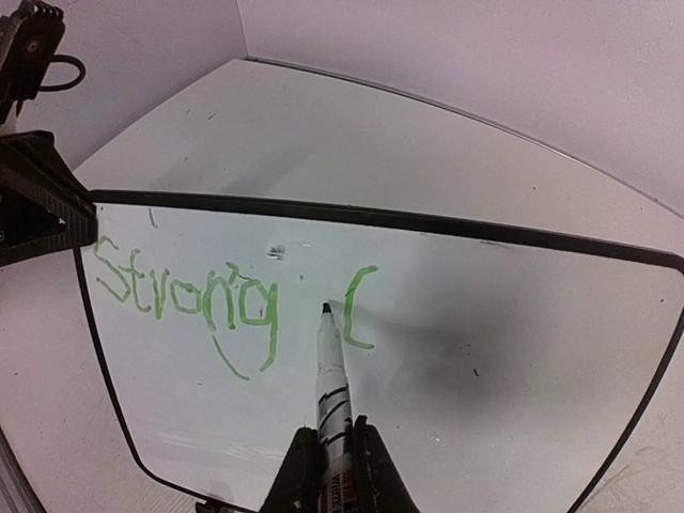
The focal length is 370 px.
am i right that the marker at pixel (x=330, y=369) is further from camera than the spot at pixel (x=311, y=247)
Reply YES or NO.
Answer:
NO
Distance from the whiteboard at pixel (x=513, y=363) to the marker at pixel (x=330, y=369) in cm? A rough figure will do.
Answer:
8 centimetres
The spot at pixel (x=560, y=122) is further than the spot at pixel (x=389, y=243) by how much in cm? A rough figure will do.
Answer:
32 centimetres
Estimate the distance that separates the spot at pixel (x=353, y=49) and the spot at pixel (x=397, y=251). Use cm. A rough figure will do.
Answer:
58 centimetres
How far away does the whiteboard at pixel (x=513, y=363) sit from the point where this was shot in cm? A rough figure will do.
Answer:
13 centimetres
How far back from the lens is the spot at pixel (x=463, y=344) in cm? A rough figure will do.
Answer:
13 centimetres
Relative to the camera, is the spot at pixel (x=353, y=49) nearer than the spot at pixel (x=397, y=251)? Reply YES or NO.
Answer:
NO
